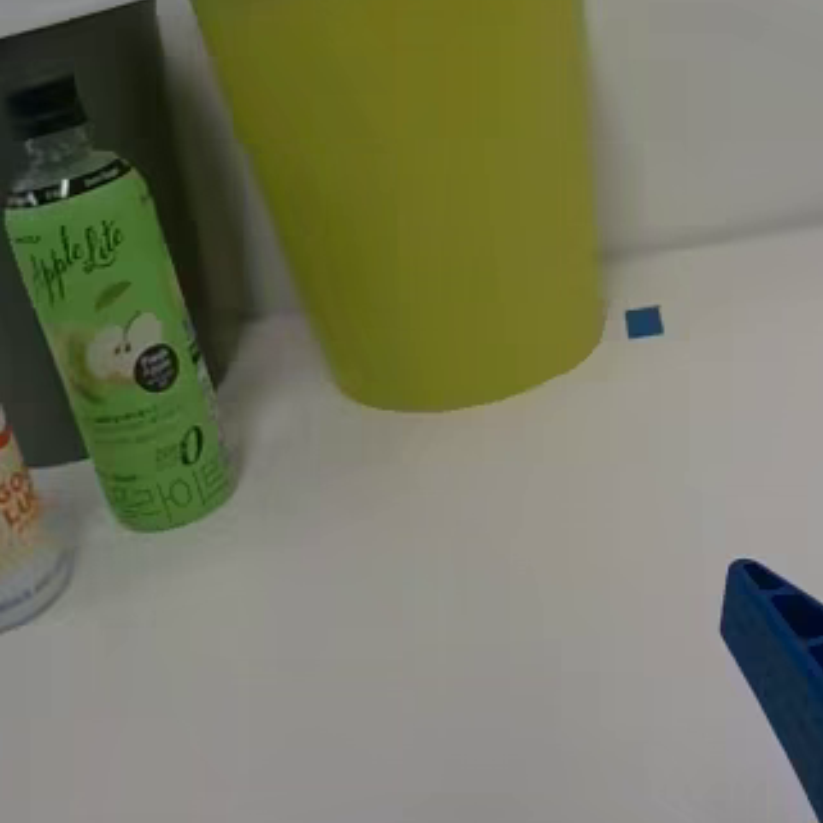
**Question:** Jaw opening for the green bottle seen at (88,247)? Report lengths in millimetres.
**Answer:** Approximately 62 mm

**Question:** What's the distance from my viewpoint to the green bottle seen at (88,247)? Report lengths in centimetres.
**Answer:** Approximately 42 cm

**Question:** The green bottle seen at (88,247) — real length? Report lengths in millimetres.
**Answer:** Approximately 204 mm

